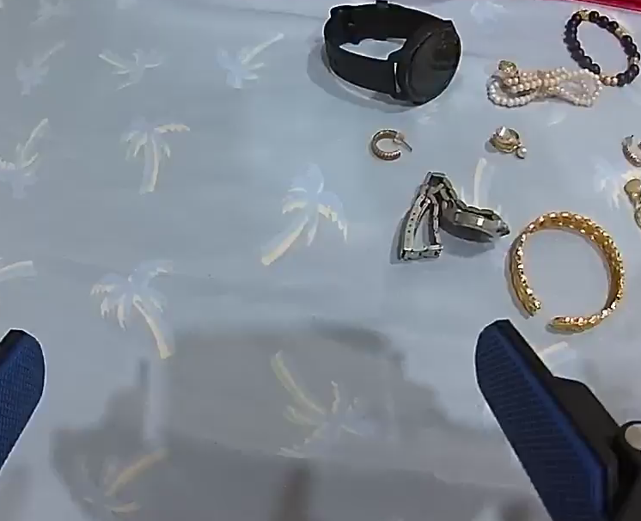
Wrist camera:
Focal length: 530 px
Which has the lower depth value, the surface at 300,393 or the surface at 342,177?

The surface at 300,393.

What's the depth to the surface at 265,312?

235mm.

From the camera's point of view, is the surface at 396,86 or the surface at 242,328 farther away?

The surface at 396,86.

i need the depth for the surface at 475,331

225mm.

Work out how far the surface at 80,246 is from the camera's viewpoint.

255mm.

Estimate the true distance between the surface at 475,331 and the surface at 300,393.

80mm.

